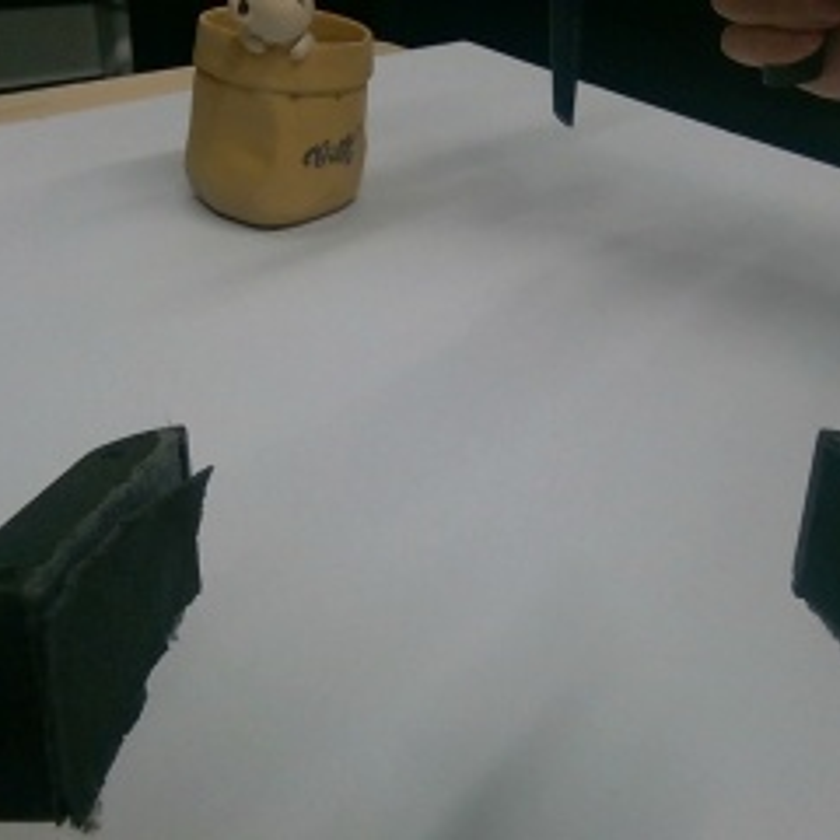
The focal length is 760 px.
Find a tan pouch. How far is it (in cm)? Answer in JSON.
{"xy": [278, 120], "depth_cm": 31.4}
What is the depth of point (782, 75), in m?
0.324
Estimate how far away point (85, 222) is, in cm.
32.5
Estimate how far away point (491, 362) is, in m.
0.289
